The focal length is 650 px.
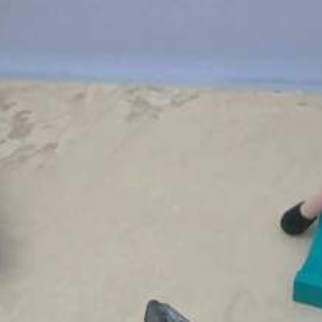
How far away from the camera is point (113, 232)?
0.537 meters

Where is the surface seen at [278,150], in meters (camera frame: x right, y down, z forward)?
(0.099, -0.007, 0.587)

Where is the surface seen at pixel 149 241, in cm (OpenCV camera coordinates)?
(-1.1, 6.5, 52.6)

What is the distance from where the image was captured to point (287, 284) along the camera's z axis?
0.479 metres

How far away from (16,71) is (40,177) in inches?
7.58

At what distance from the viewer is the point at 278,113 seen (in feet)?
2.048

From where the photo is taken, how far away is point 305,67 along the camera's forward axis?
0.661 metres

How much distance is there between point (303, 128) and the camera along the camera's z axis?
603 mm

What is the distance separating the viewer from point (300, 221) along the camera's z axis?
499 millimetres

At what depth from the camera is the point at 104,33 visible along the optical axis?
702 millimetres

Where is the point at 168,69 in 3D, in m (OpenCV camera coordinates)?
(0.004, -0.094, 0.695)

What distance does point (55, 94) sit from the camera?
2.293 feet

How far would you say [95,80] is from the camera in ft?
2.318

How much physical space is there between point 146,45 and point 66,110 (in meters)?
0.108

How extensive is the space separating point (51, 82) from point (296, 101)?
0.260 metres
